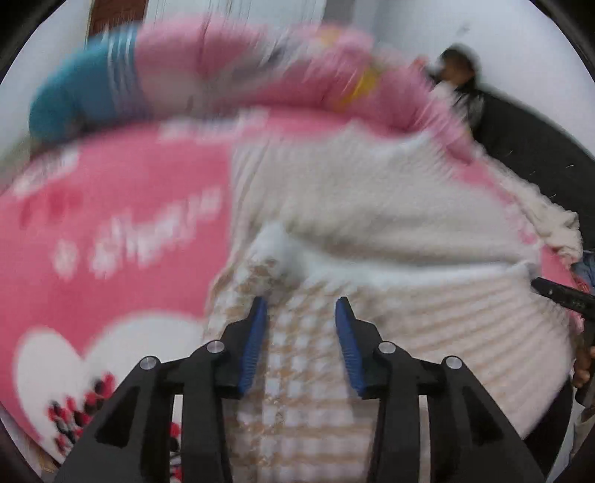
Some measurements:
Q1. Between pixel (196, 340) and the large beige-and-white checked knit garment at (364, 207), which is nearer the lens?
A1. pixel (196, 340)

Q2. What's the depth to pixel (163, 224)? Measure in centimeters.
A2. around 17.7 centimeters

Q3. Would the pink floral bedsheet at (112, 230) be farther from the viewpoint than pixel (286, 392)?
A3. yep

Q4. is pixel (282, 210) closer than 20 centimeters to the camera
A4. yep

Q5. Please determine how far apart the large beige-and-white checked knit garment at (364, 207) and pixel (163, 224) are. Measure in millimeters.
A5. around 176 millimeters

